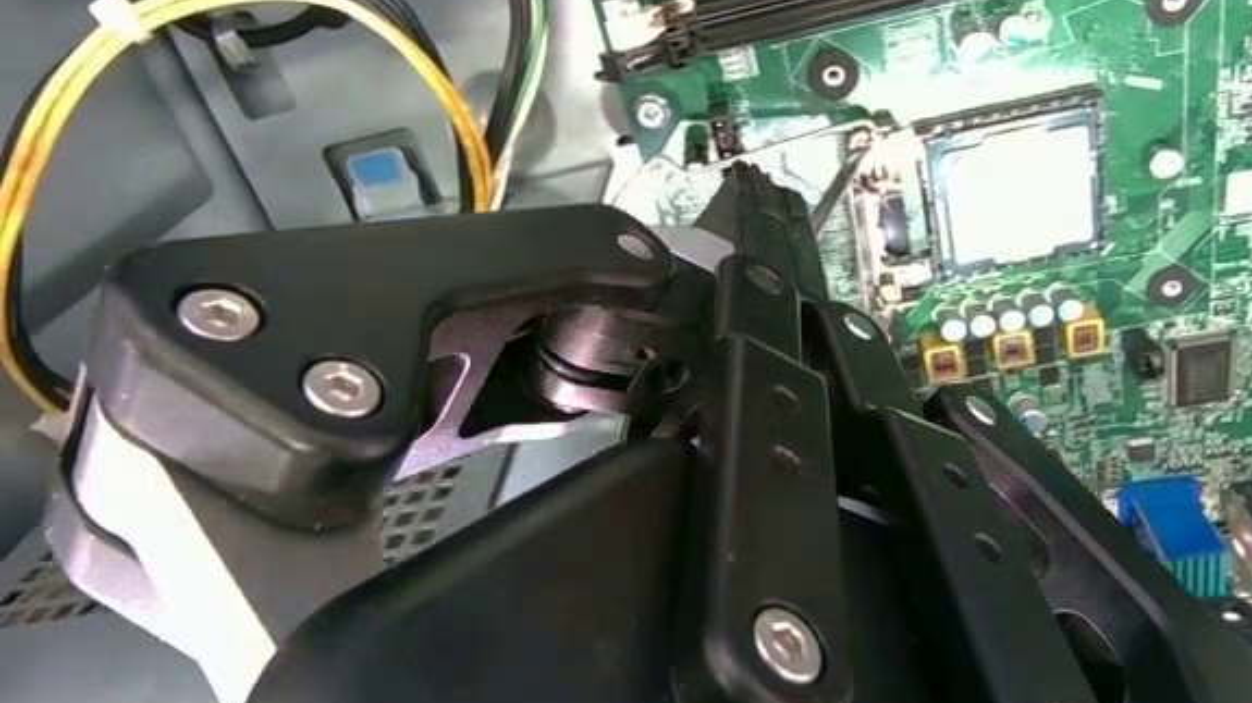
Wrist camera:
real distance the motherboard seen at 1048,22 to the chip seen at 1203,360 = 0.106 m.
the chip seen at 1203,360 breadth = 0.016 m.
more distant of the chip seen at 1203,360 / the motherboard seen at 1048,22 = The chip.
